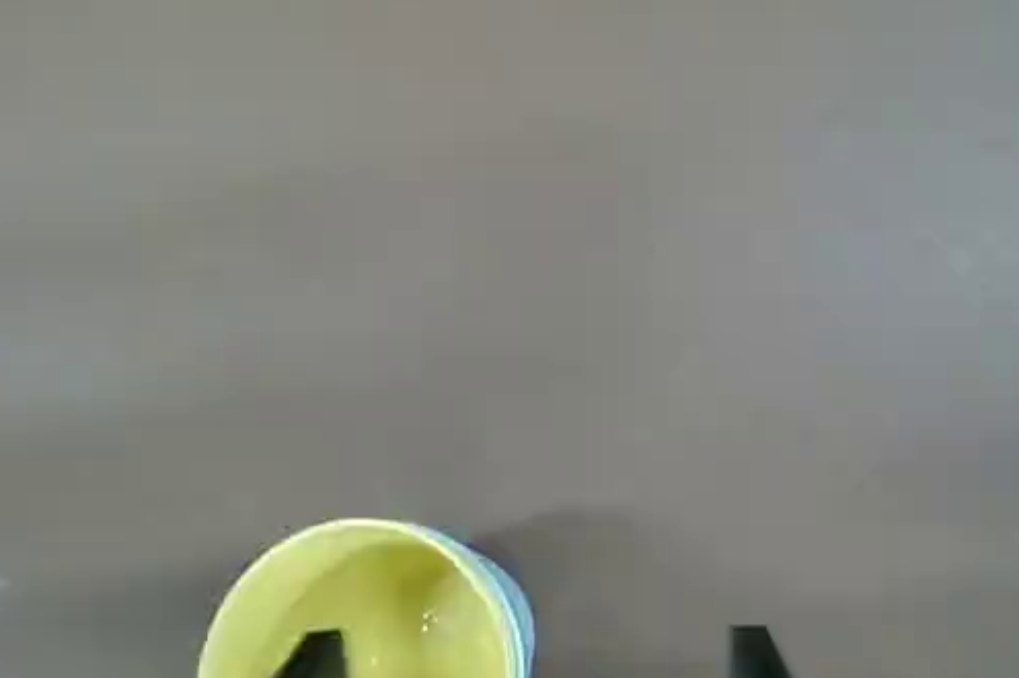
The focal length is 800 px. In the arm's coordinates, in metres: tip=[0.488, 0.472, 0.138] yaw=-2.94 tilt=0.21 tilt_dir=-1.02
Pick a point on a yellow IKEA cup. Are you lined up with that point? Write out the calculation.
Yellow IKEA cup: at (436, 627)
Going straight down, the gripper lands at: (591, 548)
Offset right in the image ≈ -0.048 m
Offset up in the image ≈ -0.022 m
Image right, in the arm's axes = (cos(yaw), sin(yaw)) = (cos(-2.94), sin(-2.94)) = (-0.980, -0.200)
Image up, in the arm's axes = (-sin(yaw), cos(yaw)) = (0.200, -0.980)
Move = offset right × image right + offset up × image up = -0.048 × (-0.980, -0.200) + (-0.022) × (0.200, -0.980) = (0.043, 0.031) m
New position = tip + move = (0.488, 0.472) + (0.043, 0.031) = (0.531, 0.503) m
Length of the move = √(0.043² + 0.031²) = 0.053 m
Lined up (within 0.02 m)? 0.053 ≥ 0.02, so no
